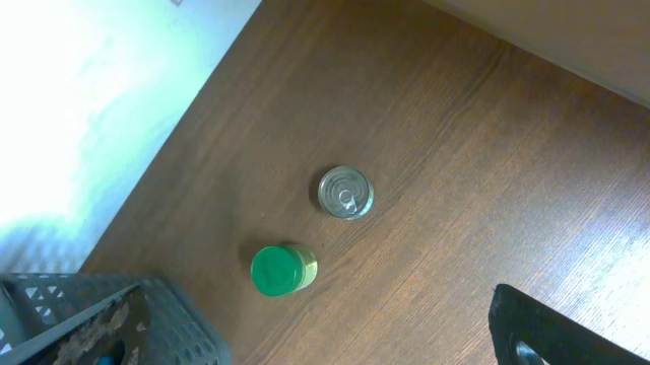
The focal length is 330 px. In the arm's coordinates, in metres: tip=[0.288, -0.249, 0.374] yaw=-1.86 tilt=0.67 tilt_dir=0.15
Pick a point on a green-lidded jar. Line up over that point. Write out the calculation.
Green-lidded jar: at (285, 265)
Spot straight below the gripper: (414, 251)
Error right in the picture ≈ -0.154 m
Error up in the picture ≈ -0.017 m
Picture right, in the arm's axes = (cos(yaw), sin(yaw)) = (cos(-1.86), sin(-1.86)) = (-0.285, -0.958)
Picture up, in the arm's axes = (-sin(yaw), cos(yaw)) = (0.958, -0.285)
Move = error right · picture right + error up · picture up = -0.154 · (-0.285, -0.958) + (-0.017) · (0.958, -0.285) = (0.028, 0.152) m
New position = tip + move = (0.288, -0.249) + (0.028, 0.152) = (0.316, -0.097) m
Length of the move = √(0.028² + 0.152²) = 0.155 m
Already lined up (within 0.02 m)? 0.155 ≥ 0.02, so no
